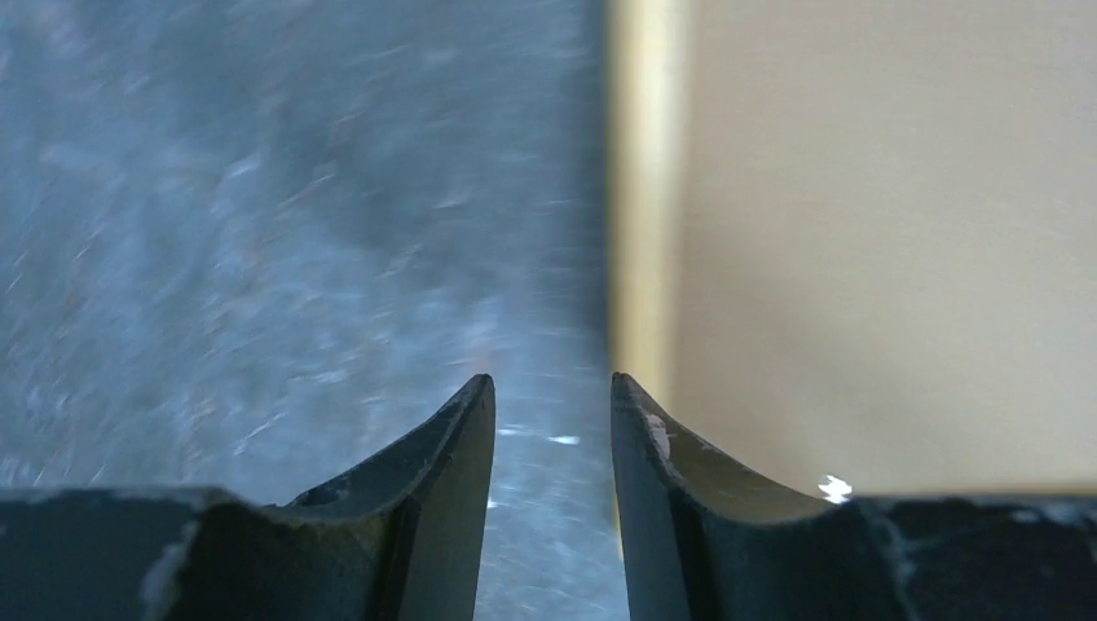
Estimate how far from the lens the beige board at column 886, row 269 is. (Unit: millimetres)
205
